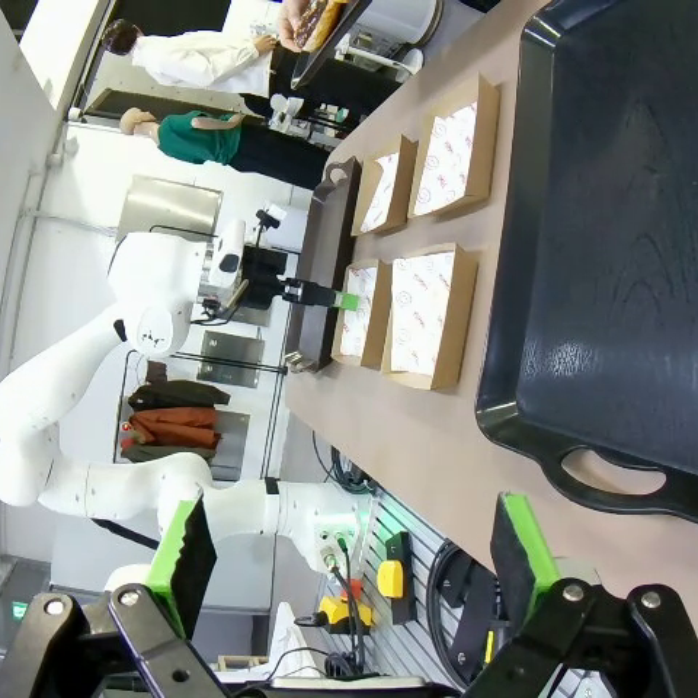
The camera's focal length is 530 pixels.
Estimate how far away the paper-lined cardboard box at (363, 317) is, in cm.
74.2
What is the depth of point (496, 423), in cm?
40.0
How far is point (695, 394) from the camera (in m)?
0.245
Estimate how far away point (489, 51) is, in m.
0.518
